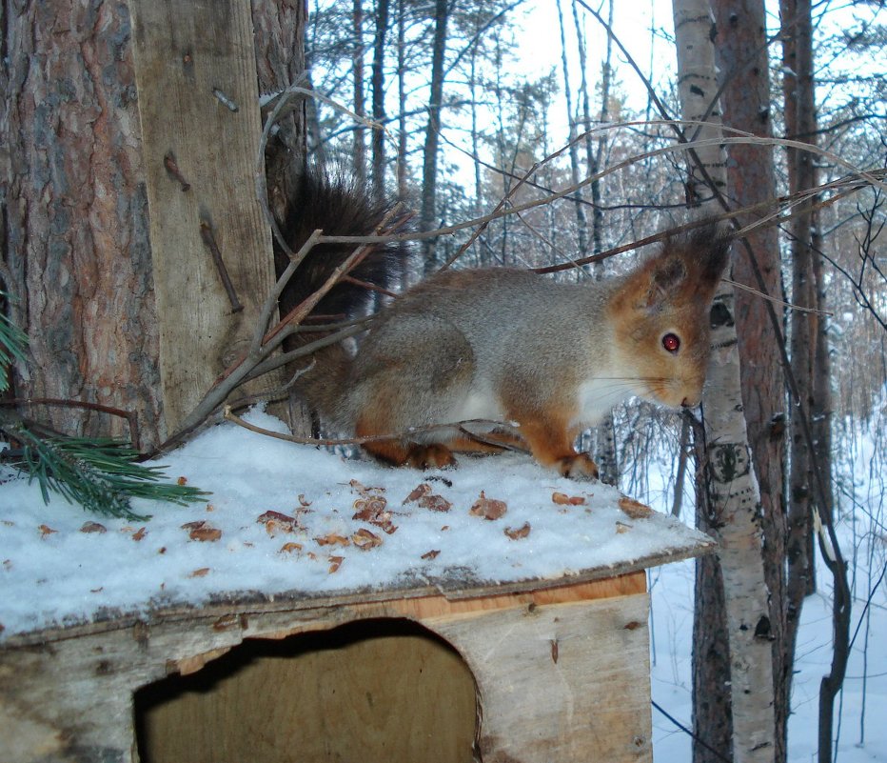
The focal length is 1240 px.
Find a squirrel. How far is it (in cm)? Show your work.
Location: (504, 343)
Edges: (322, 351), (706, 347)
Apparent size = sqrt((706 - 322)**2 + (351 - 347)**2) = 384 px
Real size ~ 19.0 cm
Distance from the camera = focal length * real size / apparent size = 1240 * 19.0 / 384 = 61.4 cm
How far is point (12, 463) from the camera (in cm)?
50.2
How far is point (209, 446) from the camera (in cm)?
54.0
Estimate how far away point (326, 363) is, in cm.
61.8
